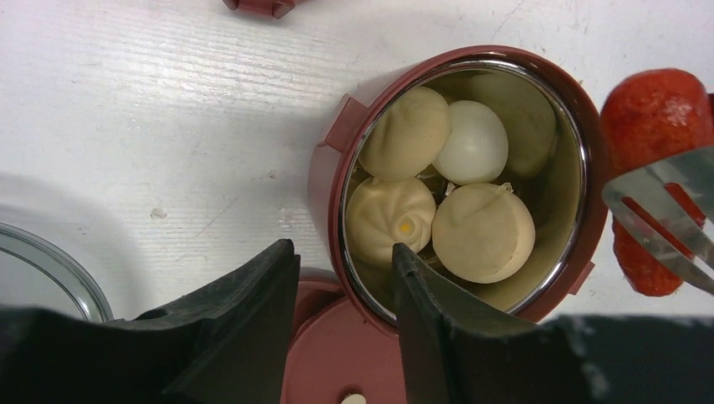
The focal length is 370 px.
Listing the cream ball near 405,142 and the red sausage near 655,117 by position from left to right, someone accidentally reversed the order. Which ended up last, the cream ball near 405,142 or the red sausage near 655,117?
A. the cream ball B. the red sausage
A
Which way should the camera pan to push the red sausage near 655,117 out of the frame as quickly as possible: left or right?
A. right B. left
B
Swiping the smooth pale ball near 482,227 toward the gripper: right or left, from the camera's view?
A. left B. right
A
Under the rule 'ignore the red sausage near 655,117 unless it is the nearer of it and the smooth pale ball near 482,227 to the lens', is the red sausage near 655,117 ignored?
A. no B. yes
A
